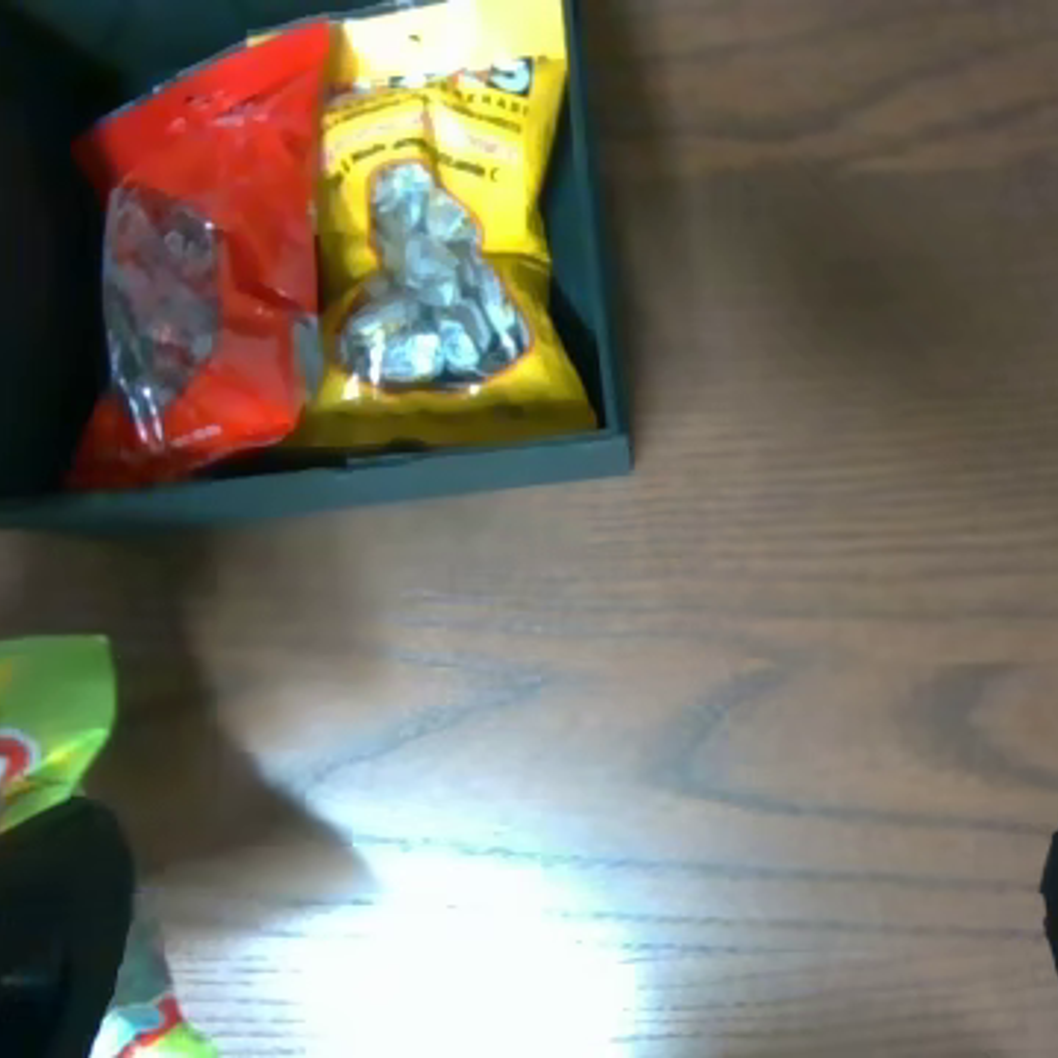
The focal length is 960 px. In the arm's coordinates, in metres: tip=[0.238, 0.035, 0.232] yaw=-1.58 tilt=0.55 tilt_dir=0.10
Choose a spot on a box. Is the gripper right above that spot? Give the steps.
Box: at (48, 57)
Going straight down, the gripper lands at: (624, 706)
Gap right in the picture ~ -0.207 m
Gap up in the picture ~ 0.228 m
Picture right, in the arm's axes = (cos(yaw), sin(yaw)) = (cos(-1.58), sin(-1.58)) = (-0.009, -1.000)
Picture up, in the arm's axes = (-sin(yaw), cos(yaw)) = (1.000, -0.009)
Move = gap right * picture right + gap up * picture up = -0.207 * (-0.009, -1.000) + 0.228 * (1.000, -0.009) = (0.230, 0.205) m
Target = tip + move = (0.238, 0.035) + (0.230, 0.205) = (0.468, 0.240) m
Length of the move = sqrt(0.230**2 + 0.205**2) = 0.308 m
Lined up (within 0.02 m)? 0.308 >= 0.02, so no
